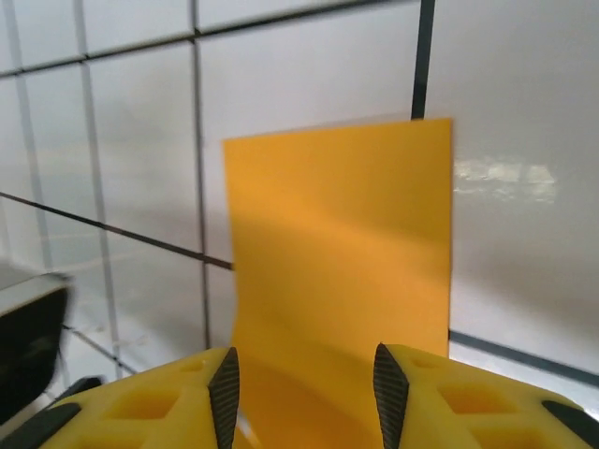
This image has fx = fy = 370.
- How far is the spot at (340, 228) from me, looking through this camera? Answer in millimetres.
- 132 millimetres
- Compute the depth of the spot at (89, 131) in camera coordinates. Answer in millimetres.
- 225 millimetres
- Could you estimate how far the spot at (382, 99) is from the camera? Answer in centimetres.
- 11.4 centimetres
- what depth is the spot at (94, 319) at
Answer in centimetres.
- 27.3 centimetres
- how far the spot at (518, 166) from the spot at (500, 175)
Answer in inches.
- 0.2 inches
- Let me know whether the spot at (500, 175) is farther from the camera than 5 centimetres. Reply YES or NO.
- YES
